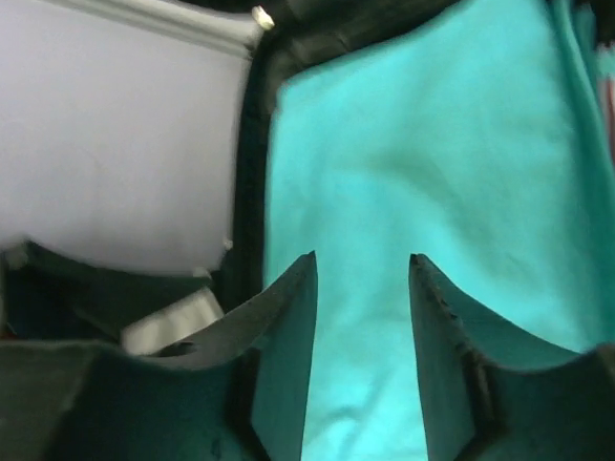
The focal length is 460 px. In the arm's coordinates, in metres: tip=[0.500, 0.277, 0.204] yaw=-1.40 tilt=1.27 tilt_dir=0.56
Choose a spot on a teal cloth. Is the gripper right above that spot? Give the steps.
Teal cloth: at (439, 161)
Where the gripper would land: (519, 271)
Gap right in the picture: about -0.044 m
Gap up in the picture: about 0.062 m
Picture right, in the arm's axes = (cos(yaw), sin(yaw)) = (cos(-1.40), sin(-1.40)) = (0.170, -0.985)
Picture up, in the arm's axes = (-sin(yaw), cos(yaw)) = (0.985, 0.170)
Move = gap right * picture right + gap up * picture up = -0.044 * (0.170, -0.985) + 0.062 * (0.985, 0.170) = (0.054, 0.054) m
Goal = tip + move = (0.500, 0.277) + (0.054, 0.054) = (0.554, 0.331) m
Distance to move = sqrt(0.054^2 + 0.054^2) = 0.076 m
Lined up (within 0.02 m)? 0.076 >= 0.02, so no
